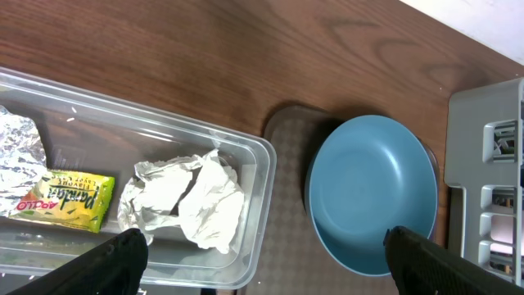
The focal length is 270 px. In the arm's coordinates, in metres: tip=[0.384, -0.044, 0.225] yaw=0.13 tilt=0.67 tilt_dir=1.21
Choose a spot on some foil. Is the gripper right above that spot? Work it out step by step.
Foil: at (22, 154)
Where the gripper would land: (196, 201)
Offset right in the picture ≈ -0.161 m
Offset up in the picture ≈ 0.045 m
Picture right, in the arm's axes = (cos(yaw), sin(yaw)) = (cos(0.13), sin(0.13)) = (0.992, 0.130)
Picture up, in the arm's axes = (-sin(yaw), cos(yaw)) = (-0.130, 0.992)
Move = offset right × picture right + offset up × picture up = -0.161 × (0.992, 0.130) + 0.045 × (-0.130, 0.992) = (-0.166, 0.024) m
Goal = tip + move = (0.384, -0.044) + (-0.166, 0.024) = (0.218, -0.020) m
Distance to move = √((-0.166)² + 0.024²) = 0.168 m
Lined up (within 0.02 m)? 0.168 ≥ 0.02, so no
